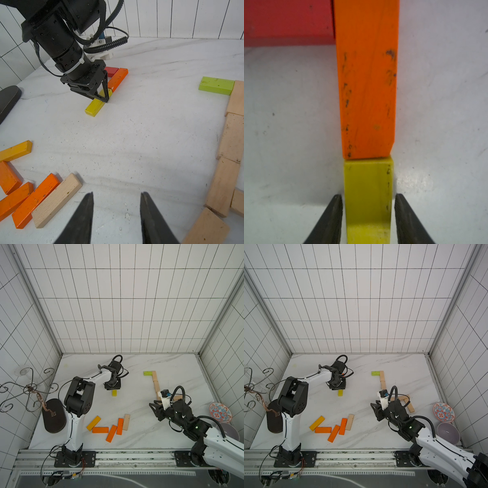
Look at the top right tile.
Operator: The red block seen at 258,20: nearer than 250 mm to the end effector's fingertips? Write 1 for yes and 0 for no.
Robot: 1
Operator: which direction should the robot hand go, and how much, to face the small yellow block seen at 367,185 straight on
[millimeters] No need to be exact.
Robot: The offset is 1 mm to the right and 25 mm up.
